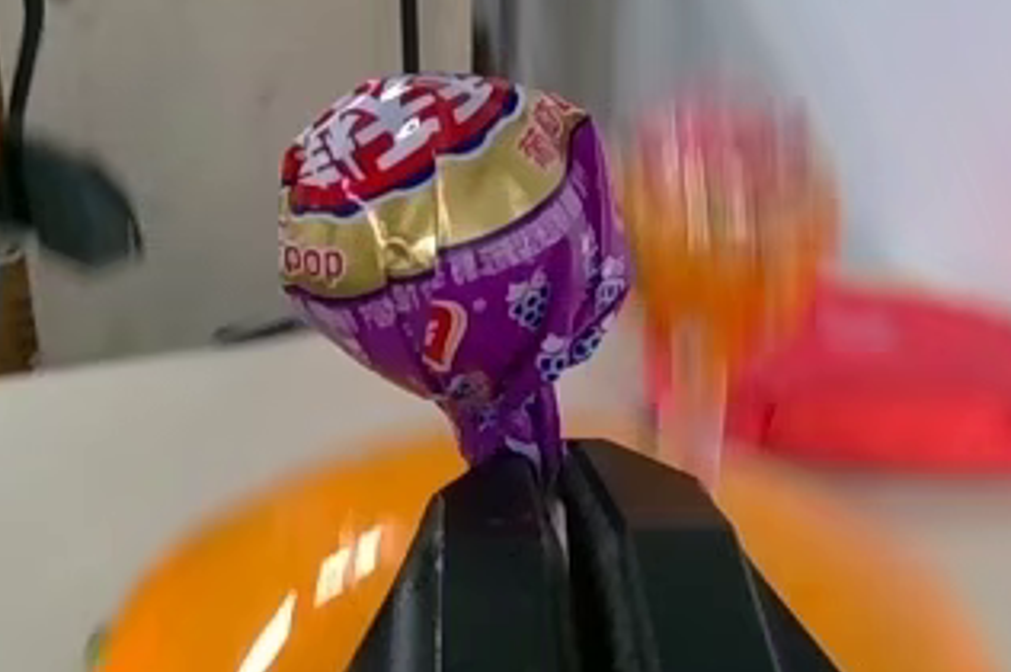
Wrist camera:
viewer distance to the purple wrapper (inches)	4
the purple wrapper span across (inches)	1
